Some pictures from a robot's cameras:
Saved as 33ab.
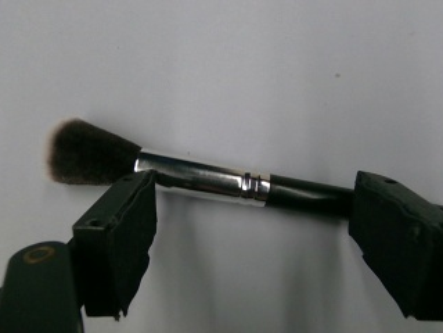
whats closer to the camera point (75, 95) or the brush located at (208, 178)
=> brush located at (208, 178)
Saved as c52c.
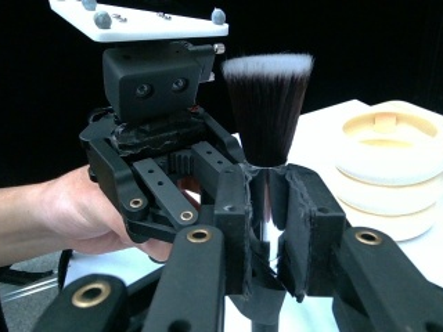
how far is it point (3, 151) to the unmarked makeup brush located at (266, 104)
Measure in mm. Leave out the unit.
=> 782
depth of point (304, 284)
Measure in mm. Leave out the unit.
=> 77
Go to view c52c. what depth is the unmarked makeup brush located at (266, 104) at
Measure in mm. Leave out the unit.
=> 84
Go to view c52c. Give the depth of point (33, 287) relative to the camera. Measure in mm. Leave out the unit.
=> 1127
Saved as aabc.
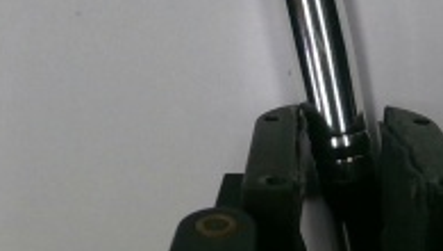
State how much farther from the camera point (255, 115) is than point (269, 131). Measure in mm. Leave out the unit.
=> 28
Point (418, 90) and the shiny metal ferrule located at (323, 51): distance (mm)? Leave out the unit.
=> 33
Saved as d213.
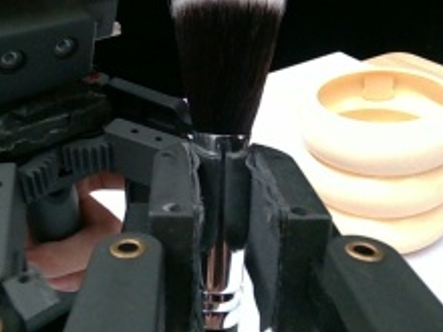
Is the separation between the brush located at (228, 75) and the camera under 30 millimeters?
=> Nope.
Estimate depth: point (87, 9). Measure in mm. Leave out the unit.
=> 168
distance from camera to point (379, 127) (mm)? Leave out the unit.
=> 251
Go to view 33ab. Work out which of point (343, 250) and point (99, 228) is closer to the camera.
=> point (99, 228)
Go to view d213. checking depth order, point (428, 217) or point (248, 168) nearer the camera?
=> point (248, 168)
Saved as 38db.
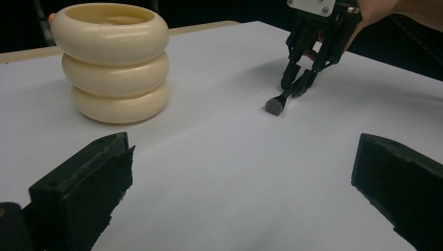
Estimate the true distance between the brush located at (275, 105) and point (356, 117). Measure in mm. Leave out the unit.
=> 124
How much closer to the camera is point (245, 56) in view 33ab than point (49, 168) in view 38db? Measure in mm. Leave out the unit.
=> 62
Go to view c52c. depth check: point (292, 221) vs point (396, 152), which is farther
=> point (396, 152)
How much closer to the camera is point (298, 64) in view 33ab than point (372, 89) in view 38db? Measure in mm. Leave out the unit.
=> 265
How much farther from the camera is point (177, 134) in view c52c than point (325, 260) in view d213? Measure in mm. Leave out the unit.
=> 98
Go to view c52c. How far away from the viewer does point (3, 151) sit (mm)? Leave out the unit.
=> 689
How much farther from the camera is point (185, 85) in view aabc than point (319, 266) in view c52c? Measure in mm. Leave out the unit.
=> 42
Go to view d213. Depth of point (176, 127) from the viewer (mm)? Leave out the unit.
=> 174
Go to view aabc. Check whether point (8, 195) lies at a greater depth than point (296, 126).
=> Yep.
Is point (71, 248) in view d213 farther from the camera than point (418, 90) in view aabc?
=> Yep.
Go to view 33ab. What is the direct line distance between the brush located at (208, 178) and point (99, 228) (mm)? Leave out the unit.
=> 38
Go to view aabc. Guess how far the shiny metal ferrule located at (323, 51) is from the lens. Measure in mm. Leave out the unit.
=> 90
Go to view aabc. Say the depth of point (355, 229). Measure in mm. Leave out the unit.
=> 89
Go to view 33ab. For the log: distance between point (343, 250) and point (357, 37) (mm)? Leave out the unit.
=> 93
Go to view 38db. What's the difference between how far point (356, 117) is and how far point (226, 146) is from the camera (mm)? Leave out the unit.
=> 78
